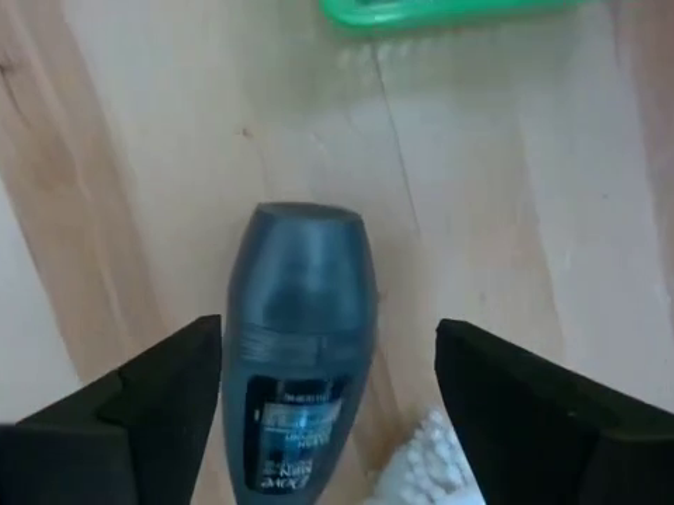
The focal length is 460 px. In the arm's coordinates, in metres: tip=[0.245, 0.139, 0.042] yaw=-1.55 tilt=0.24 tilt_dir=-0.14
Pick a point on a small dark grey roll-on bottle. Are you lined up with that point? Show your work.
Small dark grey roll-on bottle: pixel (299, 337)
Where the gripper would land: (321, 313)
Gap right in the image ≈ -0.006 m
Gap up in the image ≈ -0.007 m
Image right, in the arm's axes = (cos(yaw), sin(yaw)) = (cos(-1.55), sin(-1.55)) = (0.021, -1.000)
Image up, in the arm's axes = (-sin(yaw), cos(yaw)) = (1.000, 0.021)
Move = gap right × image right + gap up × image up = -0.006 × (0.021, -1.000) + (-0.007) × (1.000, 0.021) = (-0.007, 0.006) m
New position = tip + move = (0.245, 0.139) + (-0.007, 0.006) = (0.238, 0.145) m
Length of the move = √((-0.007)² + 0.006²) = 0.009 m
Lined up (within 0.02 m)? 0.009 < 0.02, so yes
